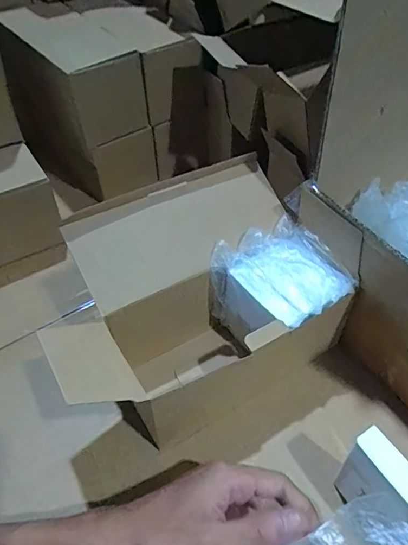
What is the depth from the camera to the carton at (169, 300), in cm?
40.5
